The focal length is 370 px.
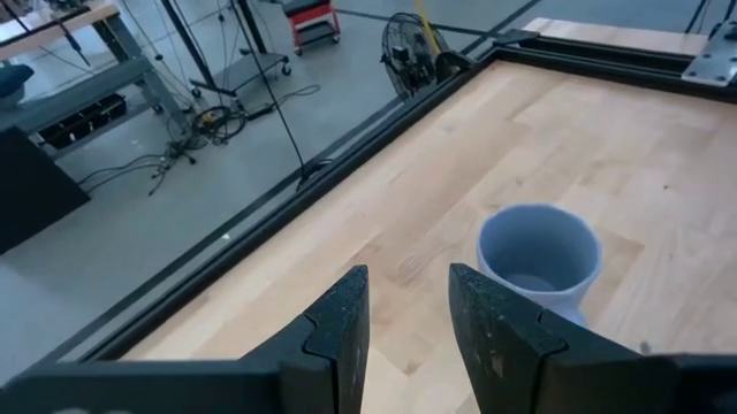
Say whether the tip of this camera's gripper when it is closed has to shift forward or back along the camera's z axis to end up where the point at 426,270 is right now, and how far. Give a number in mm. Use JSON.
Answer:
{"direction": "forward", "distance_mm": 294}

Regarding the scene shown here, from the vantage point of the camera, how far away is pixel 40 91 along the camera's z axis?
8.307 ft

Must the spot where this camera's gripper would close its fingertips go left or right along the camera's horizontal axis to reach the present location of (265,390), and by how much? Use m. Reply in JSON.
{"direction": "left", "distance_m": 0.020}

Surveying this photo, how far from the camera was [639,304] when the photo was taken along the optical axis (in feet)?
1.088

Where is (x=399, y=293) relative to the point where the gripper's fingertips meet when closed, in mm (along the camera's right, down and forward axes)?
(19, 68, 281)

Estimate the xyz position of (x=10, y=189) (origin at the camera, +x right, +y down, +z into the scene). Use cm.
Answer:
(-196.5, -12.0, 201.3)

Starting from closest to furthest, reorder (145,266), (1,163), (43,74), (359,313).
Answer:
(359,313) → (145,266) → (1,163) → (43,74)

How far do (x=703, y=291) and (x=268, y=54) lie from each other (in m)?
3.243

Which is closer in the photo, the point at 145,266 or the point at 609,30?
the point at 609,30

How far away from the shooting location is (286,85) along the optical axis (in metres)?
2.896

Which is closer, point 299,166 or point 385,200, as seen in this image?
point 385,200

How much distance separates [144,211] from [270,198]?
0.787 meters

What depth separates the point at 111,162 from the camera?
8.553 feet

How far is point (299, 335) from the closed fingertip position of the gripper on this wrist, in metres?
0.050

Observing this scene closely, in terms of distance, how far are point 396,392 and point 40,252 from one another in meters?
2.544

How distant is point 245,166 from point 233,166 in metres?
0.090

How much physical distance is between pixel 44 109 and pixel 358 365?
2828 mm

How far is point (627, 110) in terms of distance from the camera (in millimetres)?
519

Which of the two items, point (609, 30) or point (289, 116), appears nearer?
point (609, 30)

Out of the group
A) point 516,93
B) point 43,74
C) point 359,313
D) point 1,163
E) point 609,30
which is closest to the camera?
point 359,313

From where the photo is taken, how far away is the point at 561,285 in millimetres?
324

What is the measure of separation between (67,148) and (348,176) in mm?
2608

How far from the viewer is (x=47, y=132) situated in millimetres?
2248

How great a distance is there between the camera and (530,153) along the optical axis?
0.499 meters

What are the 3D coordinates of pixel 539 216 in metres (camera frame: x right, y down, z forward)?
(0.140, 0.005, 0.310)

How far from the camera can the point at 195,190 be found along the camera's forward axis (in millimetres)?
2175

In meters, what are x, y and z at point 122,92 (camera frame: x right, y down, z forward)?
(-1.775, -0.847, 2.633)
